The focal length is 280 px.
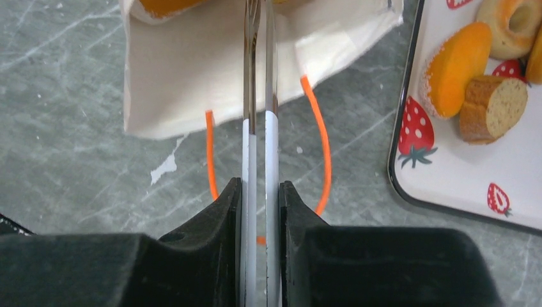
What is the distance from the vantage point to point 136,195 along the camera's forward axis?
11.62 inches

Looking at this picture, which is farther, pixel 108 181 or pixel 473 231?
pixel 473 231

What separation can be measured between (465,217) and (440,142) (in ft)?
0.305

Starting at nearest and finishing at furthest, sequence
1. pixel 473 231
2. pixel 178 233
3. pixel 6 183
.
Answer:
pixel 178 233
pixel 6 183
pixel 473 231

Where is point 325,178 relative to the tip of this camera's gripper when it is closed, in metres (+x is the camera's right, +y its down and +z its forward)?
(0.061, 0.012, 0.167)

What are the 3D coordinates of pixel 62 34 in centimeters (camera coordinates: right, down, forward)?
(-23.3, -12.8, 30.0)

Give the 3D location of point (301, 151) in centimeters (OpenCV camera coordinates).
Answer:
(2.9, 0.0, 32.2)

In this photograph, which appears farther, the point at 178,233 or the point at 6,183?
the point at 6,183

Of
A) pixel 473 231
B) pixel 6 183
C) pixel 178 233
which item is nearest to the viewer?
pixel 178 233

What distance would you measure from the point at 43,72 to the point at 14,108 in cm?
4.7

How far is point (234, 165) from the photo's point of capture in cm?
31.1

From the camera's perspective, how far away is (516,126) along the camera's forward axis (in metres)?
0.357

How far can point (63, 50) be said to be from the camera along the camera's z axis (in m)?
0.298

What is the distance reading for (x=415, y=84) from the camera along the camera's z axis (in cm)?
34.0

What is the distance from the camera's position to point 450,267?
0.031 metres

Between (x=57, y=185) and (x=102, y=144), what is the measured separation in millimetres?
61

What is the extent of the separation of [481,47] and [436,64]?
4.9cm

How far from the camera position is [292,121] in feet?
1.061

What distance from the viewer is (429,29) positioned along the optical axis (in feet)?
1.153

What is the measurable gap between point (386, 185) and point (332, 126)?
0.315ft

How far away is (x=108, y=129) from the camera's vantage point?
0.975 ft

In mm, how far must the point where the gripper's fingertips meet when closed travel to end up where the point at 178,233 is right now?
73

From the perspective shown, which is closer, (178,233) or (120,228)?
(178,233)

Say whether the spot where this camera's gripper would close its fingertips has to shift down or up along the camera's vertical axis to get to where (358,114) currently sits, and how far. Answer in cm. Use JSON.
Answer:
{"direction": "up", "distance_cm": 6.4}

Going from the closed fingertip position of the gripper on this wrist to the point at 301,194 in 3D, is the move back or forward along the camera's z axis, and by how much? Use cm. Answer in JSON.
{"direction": "forward", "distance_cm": 16.9}

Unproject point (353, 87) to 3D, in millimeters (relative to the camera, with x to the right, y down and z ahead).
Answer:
(95, -78, 337)

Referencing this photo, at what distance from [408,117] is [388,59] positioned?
3.01 inches
